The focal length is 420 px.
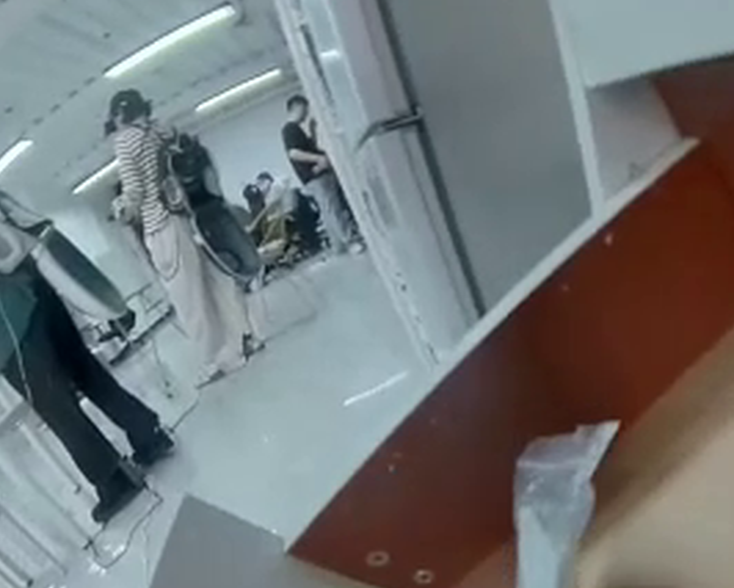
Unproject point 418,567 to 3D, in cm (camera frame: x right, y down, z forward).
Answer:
(1.7, 14.3, 19.5)

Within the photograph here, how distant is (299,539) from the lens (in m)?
0.188

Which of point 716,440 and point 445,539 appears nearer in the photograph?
point 716,440

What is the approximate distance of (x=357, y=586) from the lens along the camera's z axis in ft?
0.638

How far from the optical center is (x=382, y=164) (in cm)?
47.5

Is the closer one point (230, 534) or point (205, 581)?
point (205, 581)

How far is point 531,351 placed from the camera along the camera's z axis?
162 millimetres

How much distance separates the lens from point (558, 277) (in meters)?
0.153

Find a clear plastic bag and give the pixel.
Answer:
(561, 490)

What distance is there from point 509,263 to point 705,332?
0.358 meters

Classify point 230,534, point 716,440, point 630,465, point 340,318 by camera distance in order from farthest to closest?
point 340,318 → point 230,534 → point 630,465 → point 716,440

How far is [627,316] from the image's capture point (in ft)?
0.513

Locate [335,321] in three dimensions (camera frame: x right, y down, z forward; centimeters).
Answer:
(-18.2, 15.5, 254.2)

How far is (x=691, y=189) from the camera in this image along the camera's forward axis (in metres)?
0.141

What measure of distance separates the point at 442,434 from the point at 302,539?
0.088 metres

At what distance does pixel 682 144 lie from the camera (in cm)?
14.2

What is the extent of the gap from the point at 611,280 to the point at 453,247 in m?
0.356

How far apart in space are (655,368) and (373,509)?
15.3 cm
